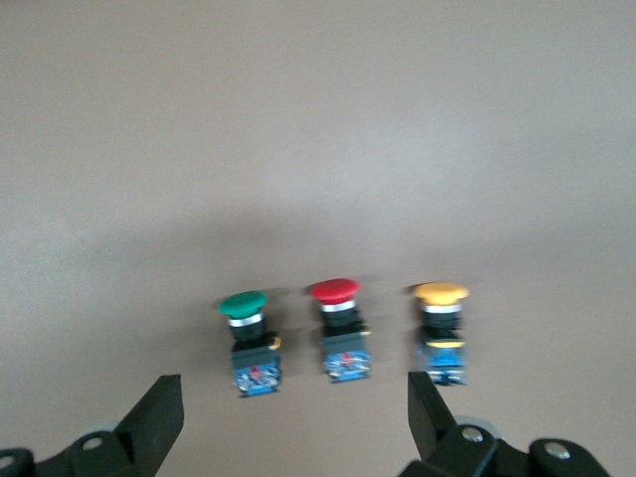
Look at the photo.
Query: If the arms must not cross, with one working from the image's left and the other from its right, which object goes to the left arm, the red-capped button at [332, 292] or the yellow-capped button at [433, 293]?
Result: The red-capped button.
Query: Pushing the green-capped button at [241, 305] over toward the yellow-capped button at [433, 293]: right or left, camera view?
Result: Right.
